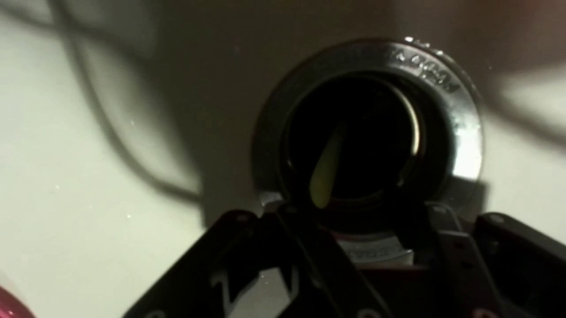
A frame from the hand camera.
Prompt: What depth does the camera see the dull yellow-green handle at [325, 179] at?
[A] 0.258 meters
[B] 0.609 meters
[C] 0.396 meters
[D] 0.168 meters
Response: [D] 0.168 meters

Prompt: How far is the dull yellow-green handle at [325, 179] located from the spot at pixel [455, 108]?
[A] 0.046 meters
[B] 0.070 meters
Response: [B] 0.070 meters

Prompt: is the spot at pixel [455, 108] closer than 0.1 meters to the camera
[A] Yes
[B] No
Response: [B] No

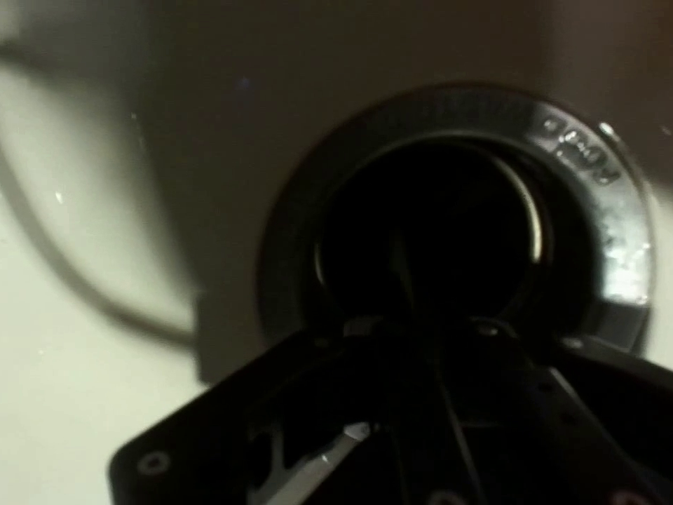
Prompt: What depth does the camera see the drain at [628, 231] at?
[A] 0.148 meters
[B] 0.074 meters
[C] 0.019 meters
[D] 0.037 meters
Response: [A] 0.148 meters

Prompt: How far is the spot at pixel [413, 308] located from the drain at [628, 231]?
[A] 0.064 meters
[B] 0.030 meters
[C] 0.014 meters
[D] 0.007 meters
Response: [A] 0.064 meters

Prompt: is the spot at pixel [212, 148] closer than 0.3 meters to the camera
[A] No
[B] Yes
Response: [B] Yes

